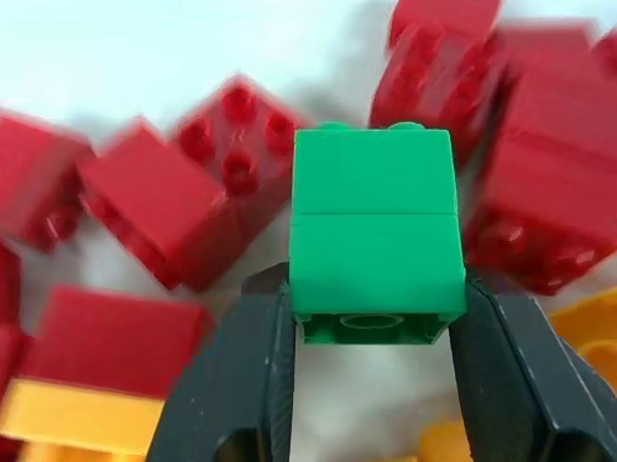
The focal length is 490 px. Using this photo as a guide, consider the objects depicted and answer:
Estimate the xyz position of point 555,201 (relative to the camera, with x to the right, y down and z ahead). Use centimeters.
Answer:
(5.7, -0.7, 10.8)

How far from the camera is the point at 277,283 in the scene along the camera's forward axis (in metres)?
0.084

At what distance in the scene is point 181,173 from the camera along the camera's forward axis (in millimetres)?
119

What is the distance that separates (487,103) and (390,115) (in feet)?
0.087

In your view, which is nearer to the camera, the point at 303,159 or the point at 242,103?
the point at 303,159

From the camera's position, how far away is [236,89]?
0.448 feet

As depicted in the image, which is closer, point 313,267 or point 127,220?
point 313,267

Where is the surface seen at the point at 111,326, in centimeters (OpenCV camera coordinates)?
(-4.2, 2.0, 10.5)

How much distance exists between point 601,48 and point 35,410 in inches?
6.78

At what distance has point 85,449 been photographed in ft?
0.332

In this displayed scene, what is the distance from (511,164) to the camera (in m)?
0.114

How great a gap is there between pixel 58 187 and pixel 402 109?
9.2 centimetres

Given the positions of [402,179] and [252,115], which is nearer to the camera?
[402,179]

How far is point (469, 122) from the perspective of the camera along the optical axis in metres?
0.128

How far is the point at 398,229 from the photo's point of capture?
8.7 centimetres

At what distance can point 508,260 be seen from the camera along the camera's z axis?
0.119 meters

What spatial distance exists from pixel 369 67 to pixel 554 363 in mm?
119

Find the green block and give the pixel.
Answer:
(375, 235)
